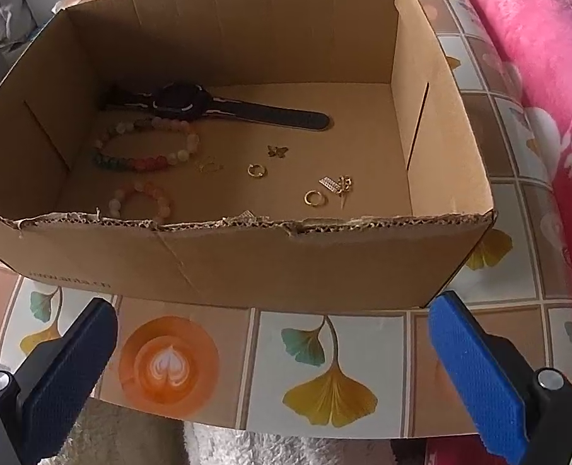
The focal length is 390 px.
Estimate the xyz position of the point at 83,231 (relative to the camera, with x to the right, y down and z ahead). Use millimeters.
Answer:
(-89, 1, 156)

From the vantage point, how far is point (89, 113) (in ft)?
1.08

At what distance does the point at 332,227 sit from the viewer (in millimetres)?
144

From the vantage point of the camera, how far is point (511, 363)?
0.249 feet

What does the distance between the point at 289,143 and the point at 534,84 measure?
0.28 m

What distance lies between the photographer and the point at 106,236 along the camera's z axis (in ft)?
0.52

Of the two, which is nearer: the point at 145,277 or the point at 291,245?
the point at 291,245

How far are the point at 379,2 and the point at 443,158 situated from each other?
0.16m

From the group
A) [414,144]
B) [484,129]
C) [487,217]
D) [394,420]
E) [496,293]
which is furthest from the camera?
[484,129]

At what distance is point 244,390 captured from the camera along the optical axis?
0.22 metres

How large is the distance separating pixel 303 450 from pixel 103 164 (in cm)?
27.1

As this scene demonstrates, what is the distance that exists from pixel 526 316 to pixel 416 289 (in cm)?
9.2

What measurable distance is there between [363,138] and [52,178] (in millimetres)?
264

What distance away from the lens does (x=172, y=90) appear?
1.077ft

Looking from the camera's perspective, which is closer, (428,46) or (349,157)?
(428,46)

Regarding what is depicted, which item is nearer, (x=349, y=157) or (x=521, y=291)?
(x=521, y=291)

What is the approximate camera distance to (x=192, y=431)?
0.25 metres

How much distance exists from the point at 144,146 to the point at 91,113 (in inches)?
3.26

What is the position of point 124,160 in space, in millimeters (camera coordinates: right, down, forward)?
(-135, -58, 300)

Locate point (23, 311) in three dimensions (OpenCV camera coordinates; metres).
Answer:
(-0.201, 0.066, 0.246)

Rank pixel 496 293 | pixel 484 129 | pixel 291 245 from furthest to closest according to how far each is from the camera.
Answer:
pixel 484 129
pixel 496 293
pixel 291 245

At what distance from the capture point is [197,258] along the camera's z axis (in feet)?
0.57

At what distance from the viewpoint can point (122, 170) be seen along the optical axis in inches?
11.96
